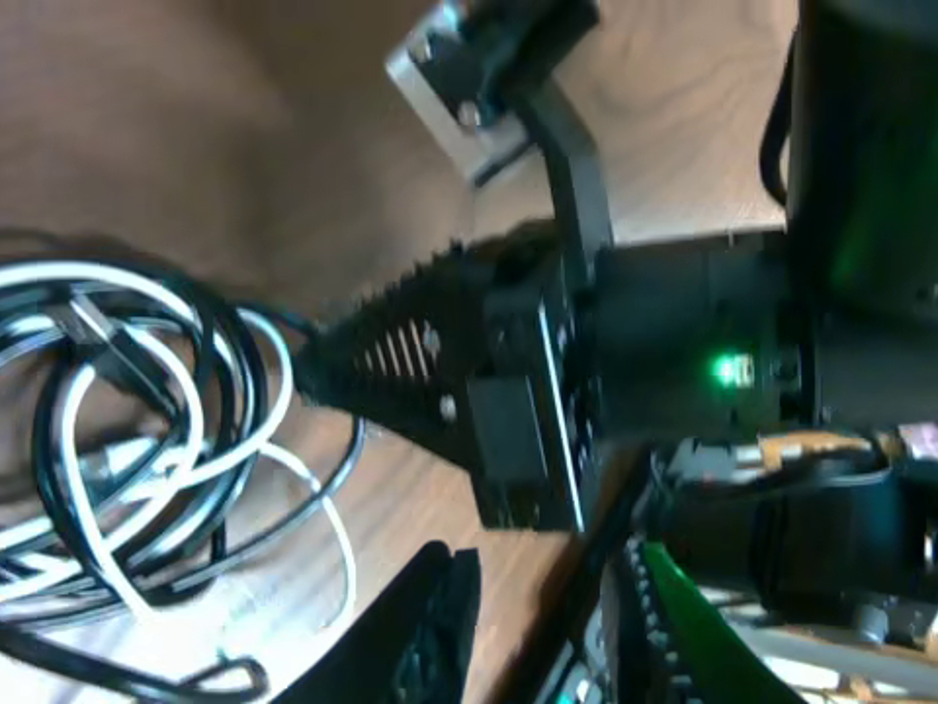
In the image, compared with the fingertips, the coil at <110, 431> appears higher.
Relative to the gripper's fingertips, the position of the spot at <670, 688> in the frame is lower.
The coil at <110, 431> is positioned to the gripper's left.
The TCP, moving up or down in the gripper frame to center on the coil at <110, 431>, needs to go 1 inch down.
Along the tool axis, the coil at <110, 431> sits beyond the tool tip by 3 inches.
